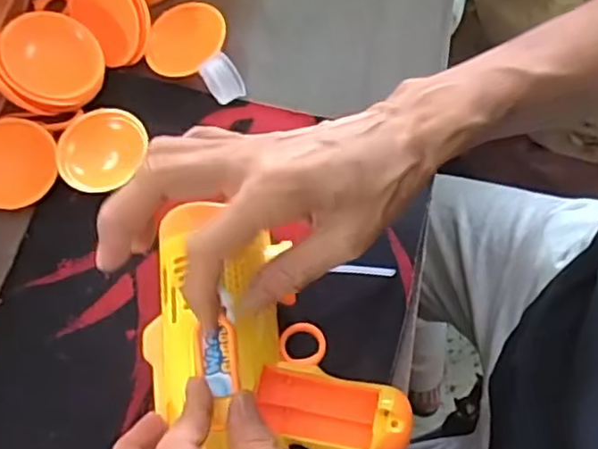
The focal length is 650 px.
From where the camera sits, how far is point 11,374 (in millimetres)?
380

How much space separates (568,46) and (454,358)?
0.783 meters

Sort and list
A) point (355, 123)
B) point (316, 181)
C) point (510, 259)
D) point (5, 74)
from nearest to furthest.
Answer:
point (316, 181), point (355, 123), point (5, 74), point (510, 259)

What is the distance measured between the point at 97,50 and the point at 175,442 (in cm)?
27.4

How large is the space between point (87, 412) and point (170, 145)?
16.7 centimetres

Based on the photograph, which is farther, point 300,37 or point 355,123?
point 300,37

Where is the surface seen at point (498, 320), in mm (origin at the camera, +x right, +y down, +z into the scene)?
(166, 79, 512)

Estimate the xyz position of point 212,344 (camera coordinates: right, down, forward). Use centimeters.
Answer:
(-4.0, 5.8, 31.6)

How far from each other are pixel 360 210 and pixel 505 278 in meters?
0.280

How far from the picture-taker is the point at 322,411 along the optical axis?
1.093 ft

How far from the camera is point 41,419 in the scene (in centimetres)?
37.1

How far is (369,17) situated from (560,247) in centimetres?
22.8

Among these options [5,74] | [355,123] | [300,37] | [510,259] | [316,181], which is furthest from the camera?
[510,259]

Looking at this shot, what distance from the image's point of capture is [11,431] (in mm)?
368

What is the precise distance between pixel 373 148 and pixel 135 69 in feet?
0.711

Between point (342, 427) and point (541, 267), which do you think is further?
point (541, 267)

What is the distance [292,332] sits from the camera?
34.8cm

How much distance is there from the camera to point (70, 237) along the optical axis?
1.355ft

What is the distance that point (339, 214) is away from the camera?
287mm

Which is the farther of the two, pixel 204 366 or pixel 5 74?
pixel 5 74

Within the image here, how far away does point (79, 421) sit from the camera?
1.209ft

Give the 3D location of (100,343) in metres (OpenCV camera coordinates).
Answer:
(-0.111, 0.069, 0.385)

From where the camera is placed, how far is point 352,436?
33.0 centimetres
